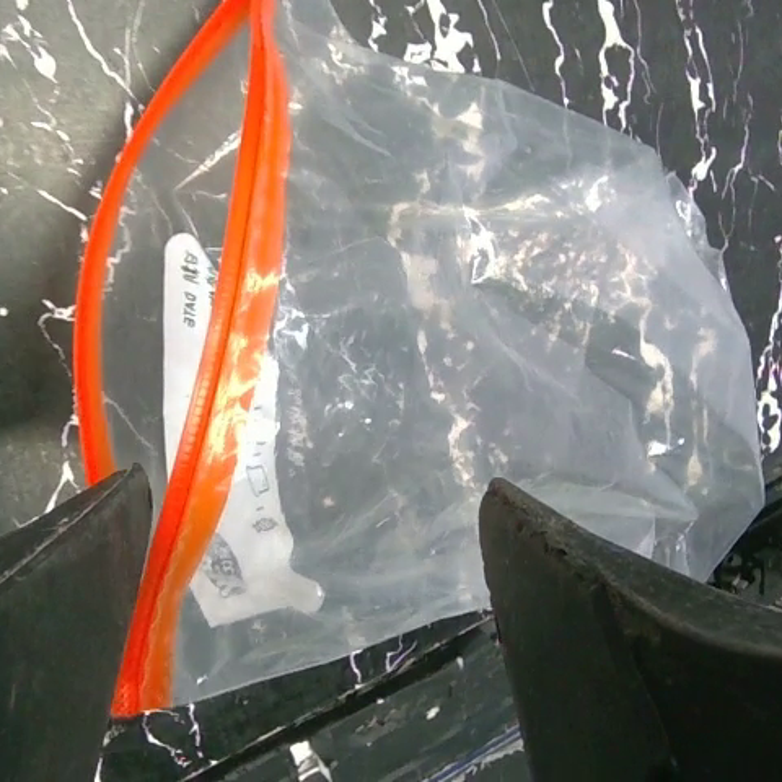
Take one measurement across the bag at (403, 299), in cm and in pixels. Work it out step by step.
Actual span ~ 25.9 cm
Edges: (373, 53), (442, 617)
Apparent span = sqrt((442 - 373)**2 + (617 - 53)**2) = 568 px
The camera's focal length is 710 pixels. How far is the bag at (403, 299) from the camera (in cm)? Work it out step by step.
Distance from the camera = focal length * actual span / apparent span = 710 * 25.9 / 568 = 32.4 cm
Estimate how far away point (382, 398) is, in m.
0.312
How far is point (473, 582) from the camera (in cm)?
35.5
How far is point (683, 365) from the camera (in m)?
0.403
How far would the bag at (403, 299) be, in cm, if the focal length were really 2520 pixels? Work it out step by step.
Distance from the camera = focal length * actual span / apparent span = 2520 * 25.9 / 568 = 114.9 cm
